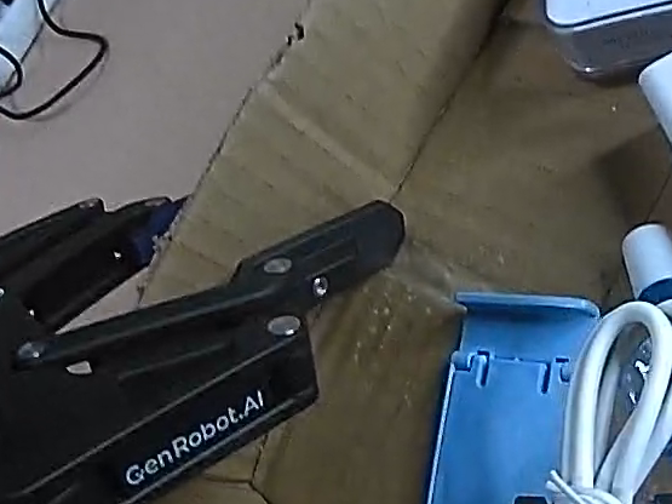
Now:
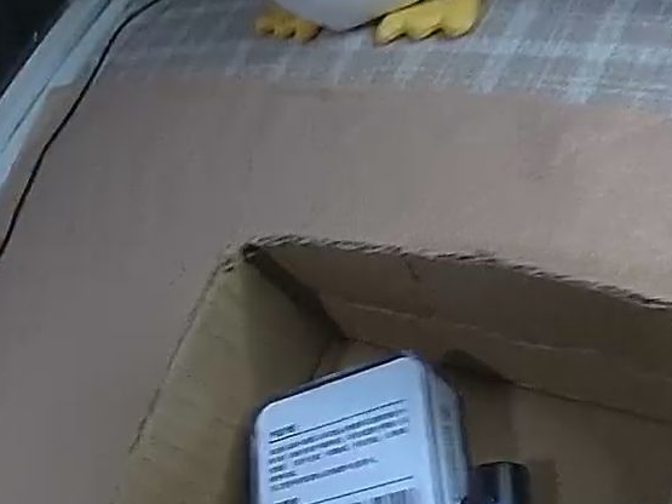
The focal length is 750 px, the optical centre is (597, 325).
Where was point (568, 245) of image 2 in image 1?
out of view
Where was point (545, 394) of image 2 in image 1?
out of view
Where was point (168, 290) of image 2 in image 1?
out of view
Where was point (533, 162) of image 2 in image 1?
out of view
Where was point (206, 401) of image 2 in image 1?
out of view
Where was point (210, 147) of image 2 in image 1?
out of view
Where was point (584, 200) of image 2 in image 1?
out of view
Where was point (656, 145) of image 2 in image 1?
out of view
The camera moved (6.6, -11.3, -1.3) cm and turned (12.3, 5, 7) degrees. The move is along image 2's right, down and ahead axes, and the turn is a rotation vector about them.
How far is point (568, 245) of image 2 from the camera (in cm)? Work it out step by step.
Match in image 1: out of view, so can't triangulate
Estimated depth ≈ 26.4 cm
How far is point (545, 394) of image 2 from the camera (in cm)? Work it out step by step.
Match in image 1: out of view, so can't triangulate
Estimated depth ≈ 23.4 cm
